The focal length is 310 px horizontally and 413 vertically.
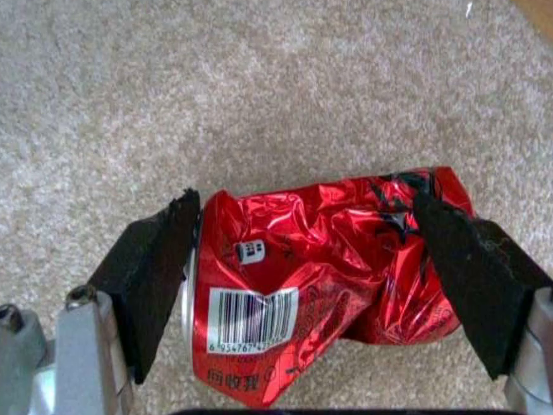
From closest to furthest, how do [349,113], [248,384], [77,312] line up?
[77,312], [248,384], [349,113]

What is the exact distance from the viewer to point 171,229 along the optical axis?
10.9 centimetres

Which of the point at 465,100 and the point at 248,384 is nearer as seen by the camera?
the point at 248,384

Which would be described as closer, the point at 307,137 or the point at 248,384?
the point at 248,384

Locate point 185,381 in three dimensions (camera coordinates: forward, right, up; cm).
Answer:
(14.4, -4.2, -6.1)

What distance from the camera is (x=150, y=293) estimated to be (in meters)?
0.09

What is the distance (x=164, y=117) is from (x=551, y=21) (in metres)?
0.29

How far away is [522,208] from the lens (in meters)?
0.19

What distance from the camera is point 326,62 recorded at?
0.21 m

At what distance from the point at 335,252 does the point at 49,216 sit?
0.484 ft

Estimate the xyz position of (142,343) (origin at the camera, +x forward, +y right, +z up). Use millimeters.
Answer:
(88, -38, -29)

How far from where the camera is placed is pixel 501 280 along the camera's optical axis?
83 millimetres

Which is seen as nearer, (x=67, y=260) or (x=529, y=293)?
(x=529, y=293)

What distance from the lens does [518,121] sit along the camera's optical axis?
20.8cm

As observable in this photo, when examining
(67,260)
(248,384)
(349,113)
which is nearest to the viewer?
(248,384)

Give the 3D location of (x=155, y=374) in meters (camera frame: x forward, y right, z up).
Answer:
(0.145, -0.056, -0.058)

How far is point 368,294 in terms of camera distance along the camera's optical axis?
4.89 inches

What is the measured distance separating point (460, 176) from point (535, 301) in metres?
0.13

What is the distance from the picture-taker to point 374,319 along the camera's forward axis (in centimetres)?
12.8

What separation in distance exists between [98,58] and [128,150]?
0.184 feet

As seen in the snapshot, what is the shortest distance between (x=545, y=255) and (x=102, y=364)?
226 mm

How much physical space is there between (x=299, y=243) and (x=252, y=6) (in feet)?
0.50

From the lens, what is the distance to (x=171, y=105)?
0.19 metres
